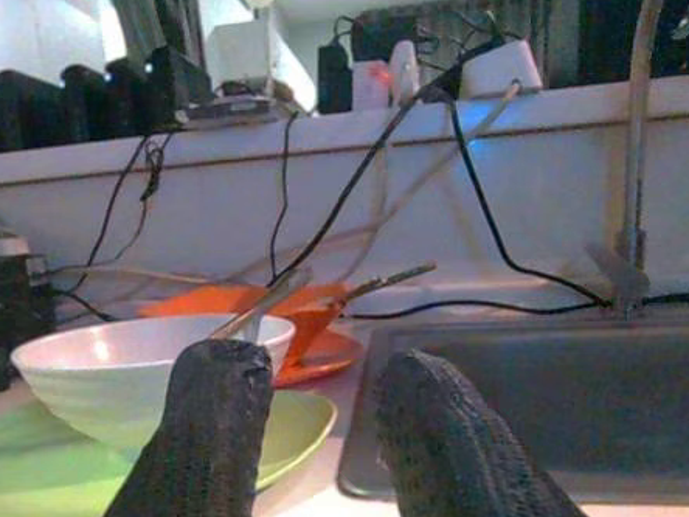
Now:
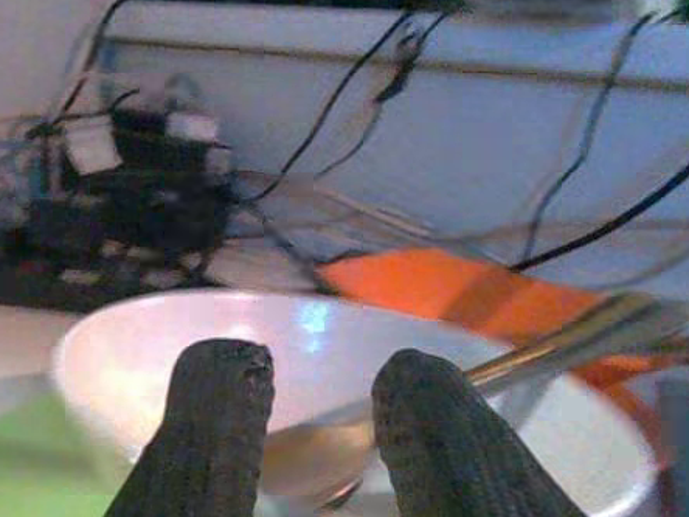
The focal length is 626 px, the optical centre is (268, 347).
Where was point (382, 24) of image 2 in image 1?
[130, 146]
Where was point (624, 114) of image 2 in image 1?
[300, 172]
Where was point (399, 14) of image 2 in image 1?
[141, 138]
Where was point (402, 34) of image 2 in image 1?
[147, 150]
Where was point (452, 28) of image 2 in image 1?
[179, 140]
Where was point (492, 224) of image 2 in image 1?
[246, 261]
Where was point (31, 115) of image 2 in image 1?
out of view
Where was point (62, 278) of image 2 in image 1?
out of view
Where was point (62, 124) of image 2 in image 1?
out of view
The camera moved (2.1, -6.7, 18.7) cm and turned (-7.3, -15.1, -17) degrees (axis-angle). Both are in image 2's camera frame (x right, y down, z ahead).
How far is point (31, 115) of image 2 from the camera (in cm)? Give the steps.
In image 1: out of view, so can't triangulate
Depth by eye: about 68.3 cm
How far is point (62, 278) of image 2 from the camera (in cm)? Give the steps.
In image 1: out of view, so can't triangulate
Depth by eye: about 42.7 cm
